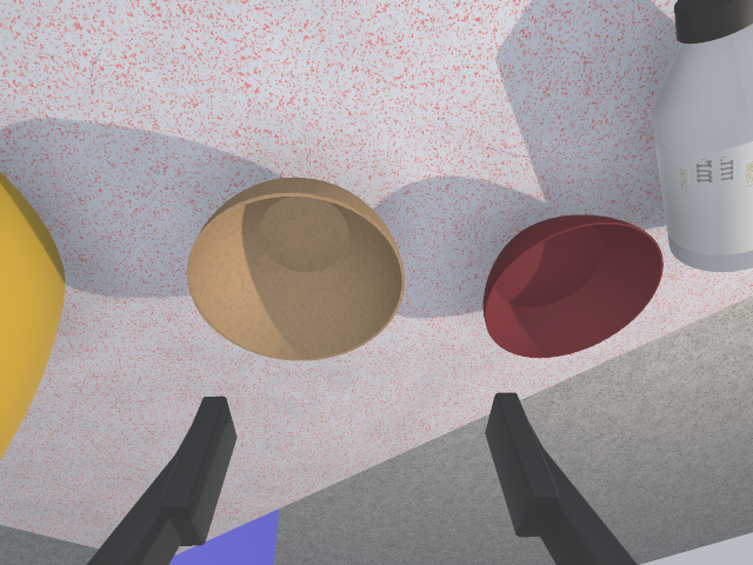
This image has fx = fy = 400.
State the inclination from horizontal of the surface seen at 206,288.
81 degrees
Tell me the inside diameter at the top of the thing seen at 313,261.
10.4cm
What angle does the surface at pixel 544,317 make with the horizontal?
57 degrees
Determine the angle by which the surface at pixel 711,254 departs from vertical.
43 degrees
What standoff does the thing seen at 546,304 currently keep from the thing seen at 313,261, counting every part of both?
5.8cm
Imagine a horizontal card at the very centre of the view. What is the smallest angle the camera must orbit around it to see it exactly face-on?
39 degrees
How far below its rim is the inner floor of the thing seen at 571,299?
3.5cm
